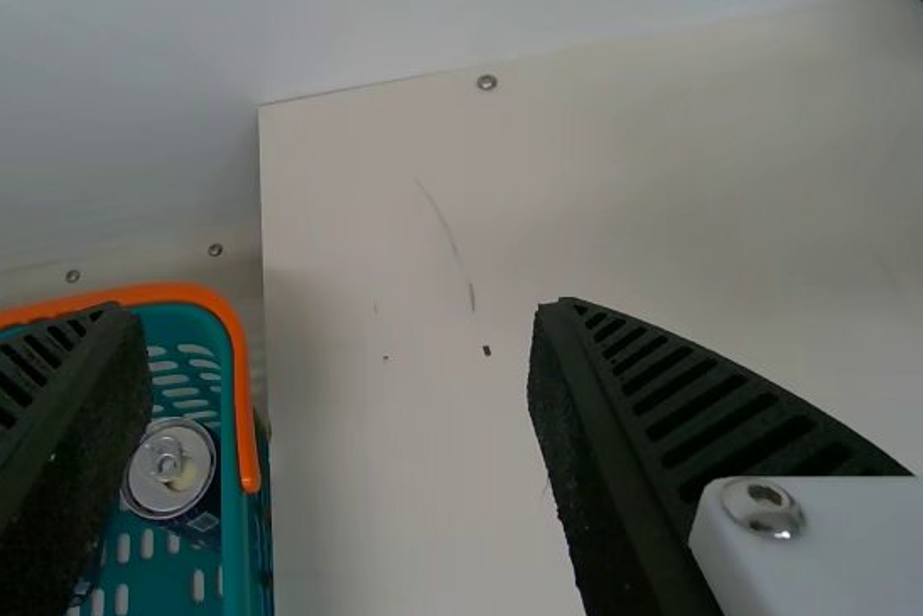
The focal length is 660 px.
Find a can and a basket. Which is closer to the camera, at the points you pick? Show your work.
Can: pixel (171, 488), depth ≈ 34.3 cm
Basket: pixel (174, 608), depth ≈ 45.2 cm
Depths: 34.3 < 45.2
Answer: can
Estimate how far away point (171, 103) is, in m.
0.478
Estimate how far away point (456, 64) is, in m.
0.481
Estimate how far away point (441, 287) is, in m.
0.398
